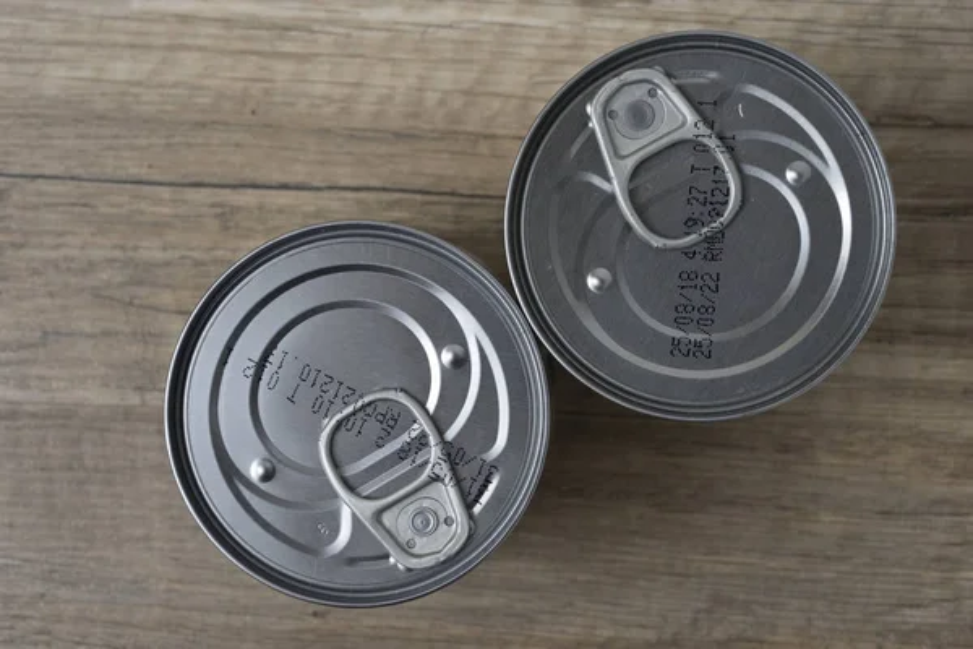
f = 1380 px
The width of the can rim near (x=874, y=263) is 7 centimeters.
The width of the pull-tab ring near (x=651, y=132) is 2 centimeters.
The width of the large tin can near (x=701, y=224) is 7 centimeters.
